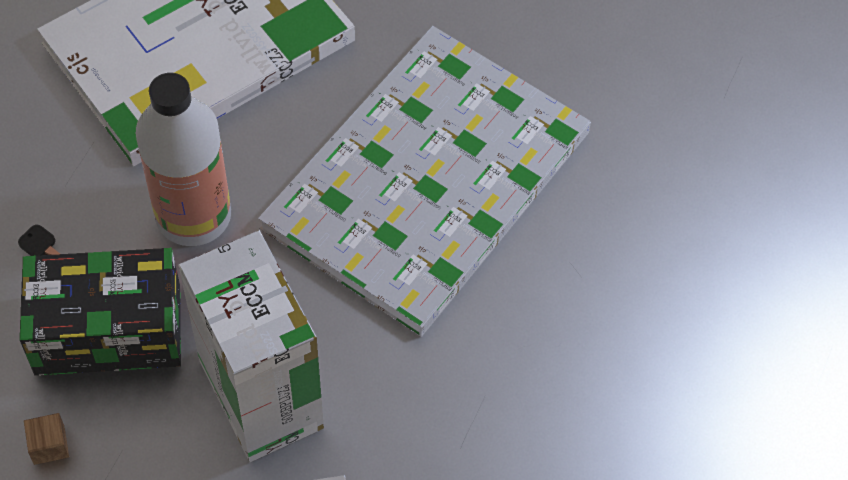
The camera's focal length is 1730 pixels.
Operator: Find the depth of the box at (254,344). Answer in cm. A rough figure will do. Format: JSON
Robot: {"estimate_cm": 119}
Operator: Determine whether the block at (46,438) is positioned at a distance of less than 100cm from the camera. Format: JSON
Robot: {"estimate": false}
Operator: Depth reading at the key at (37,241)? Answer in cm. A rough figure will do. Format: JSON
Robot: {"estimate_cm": 140}
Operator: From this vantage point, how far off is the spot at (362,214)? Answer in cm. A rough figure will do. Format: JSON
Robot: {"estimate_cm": 141}
